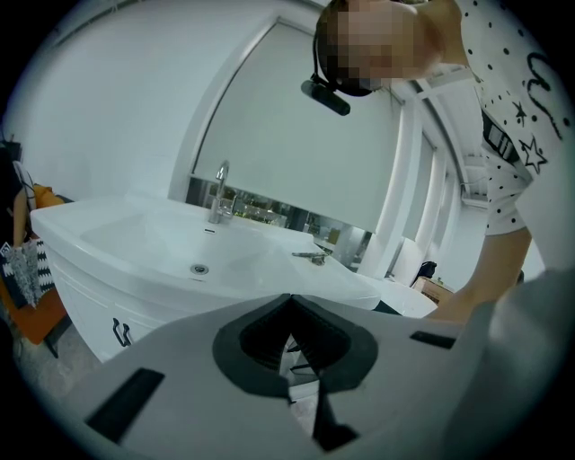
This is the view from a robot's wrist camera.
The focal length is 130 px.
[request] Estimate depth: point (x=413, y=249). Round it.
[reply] 150 cm.
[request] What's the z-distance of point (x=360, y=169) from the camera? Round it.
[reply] Close to 95 cm.
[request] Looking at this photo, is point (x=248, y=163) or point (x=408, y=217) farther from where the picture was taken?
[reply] point (x=408, y=217)
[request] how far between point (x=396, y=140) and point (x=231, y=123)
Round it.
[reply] About 149 cm.
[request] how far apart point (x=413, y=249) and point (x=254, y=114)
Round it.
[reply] The distance is about 235 cm.
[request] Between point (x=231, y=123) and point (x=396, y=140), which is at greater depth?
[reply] Point (x=396, y=140), by depth.
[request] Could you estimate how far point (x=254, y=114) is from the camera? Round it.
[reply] About 65 cm.
